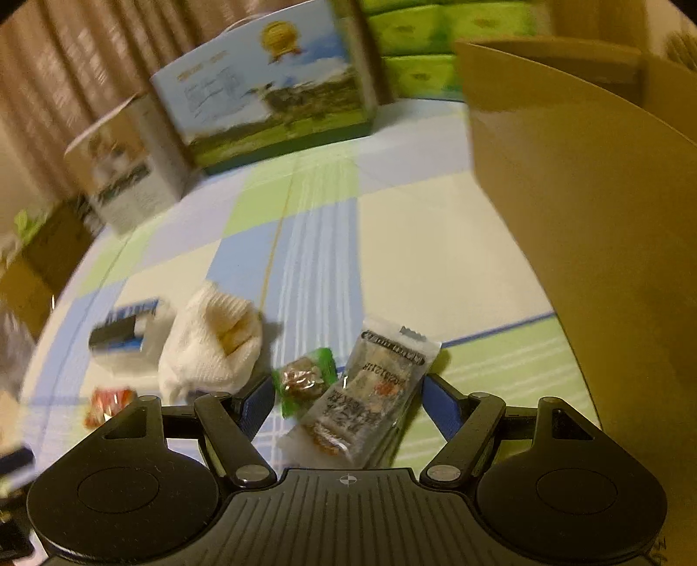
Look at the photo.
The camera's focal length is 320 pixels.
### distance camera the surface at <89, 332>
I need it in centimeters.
29.6 centimeters

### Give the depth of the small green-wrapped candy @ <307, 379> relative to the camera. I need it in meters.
0.171 meters

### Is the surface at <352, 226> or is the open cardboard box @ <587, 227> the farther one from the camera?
the surface at <352, 226>

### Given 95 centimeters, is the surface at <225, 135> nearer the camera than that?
yes

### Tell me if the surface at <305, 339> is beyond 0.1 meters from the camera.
yes

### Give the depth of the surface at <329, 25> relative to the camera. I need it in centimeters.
27.2 centimeters

